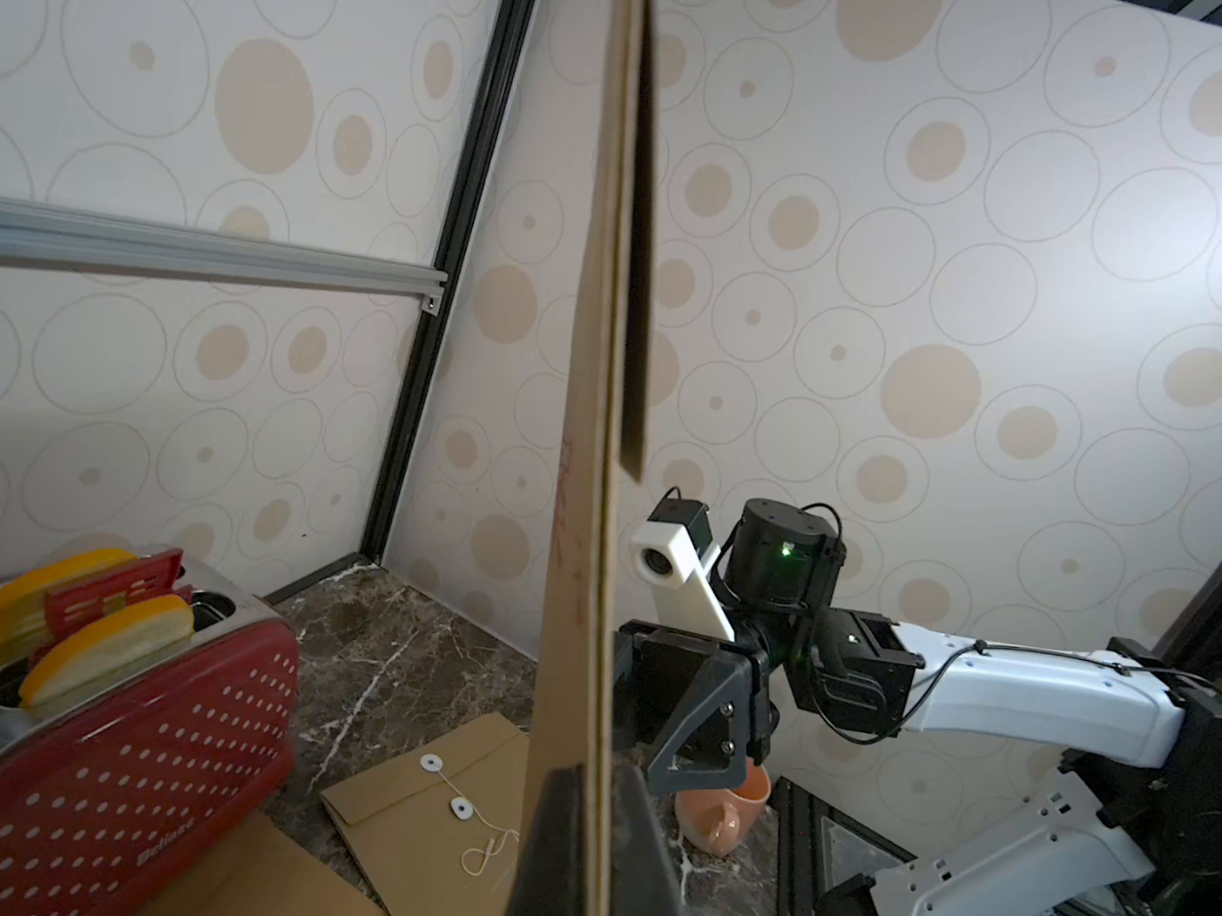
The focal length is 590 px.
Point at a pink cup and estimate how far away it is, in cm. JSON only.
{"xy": [715, 811], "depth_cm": 65.2}
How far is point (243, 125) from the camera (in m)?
0.529
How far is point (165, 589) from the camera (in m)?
0.438
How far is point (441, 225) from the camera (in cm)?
84.4
